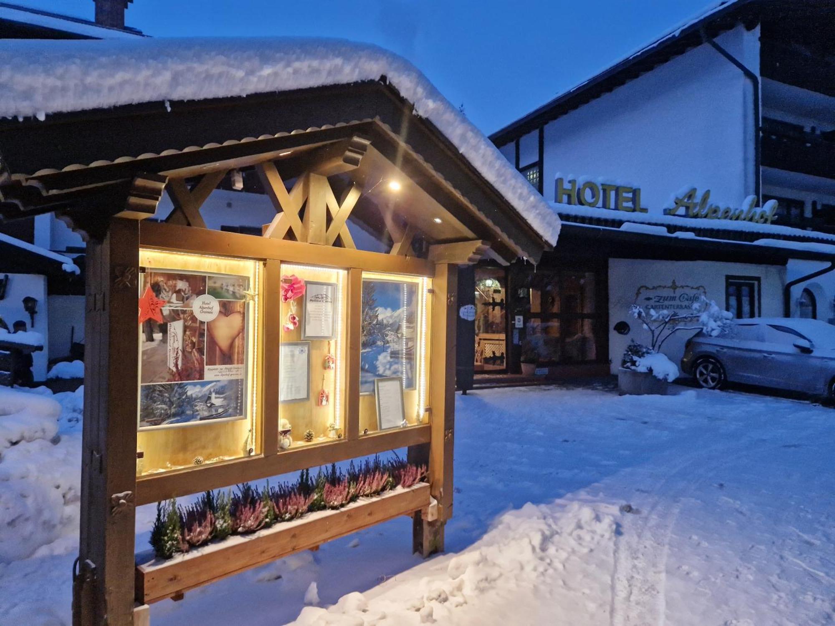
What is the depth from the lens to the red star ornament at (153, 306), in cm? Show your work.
Opposite edges: (148, 285), (148, 320)
Real span across the line of sight: about 19.6 cm
Span in the image = 320 - 285 = 35 px
Focal length: about 520 px
Distance = focal length * real span / span in the image = 520 * 19.6 / 35 = 291.2 cm
